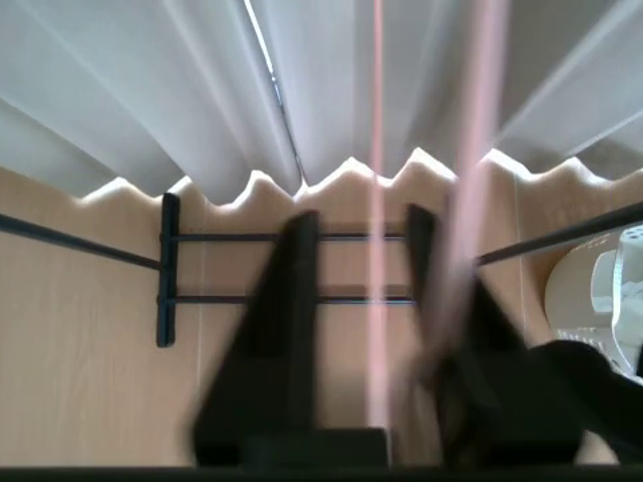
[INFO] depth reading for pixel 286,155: 0.929 m
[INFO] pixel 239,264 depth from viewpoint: 1.187 m
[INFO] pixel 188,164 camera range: 0.949 m
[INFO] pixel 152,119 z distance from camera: 0.756 m
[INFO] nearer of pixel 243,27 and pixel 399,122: Pixel 243,27
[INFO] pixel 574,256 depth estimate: 1.018 m
